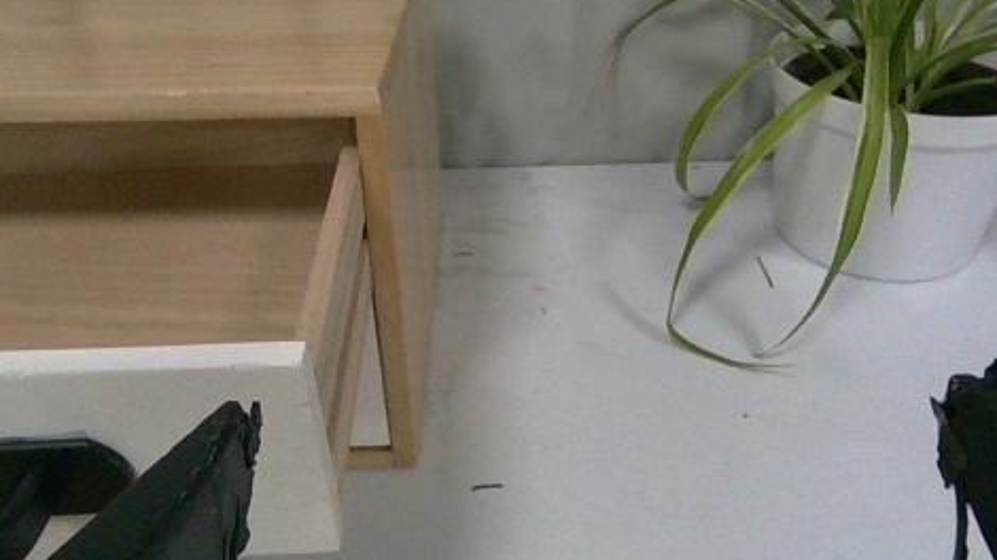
1. Please estimate the fingertips' distance from the drawer at (60, 302).
30.7 centimeters
